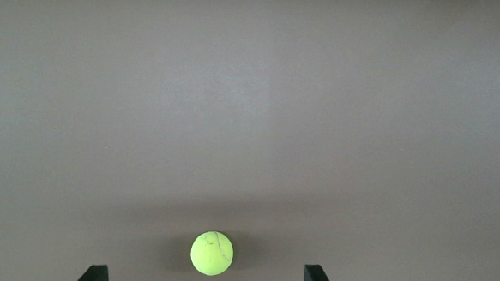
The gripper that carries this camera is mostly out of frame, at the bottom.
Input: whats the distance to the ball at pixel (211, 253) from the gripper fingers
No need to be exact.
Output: Around 35 cm
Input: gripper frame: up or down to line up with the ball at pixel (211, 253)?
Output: Down
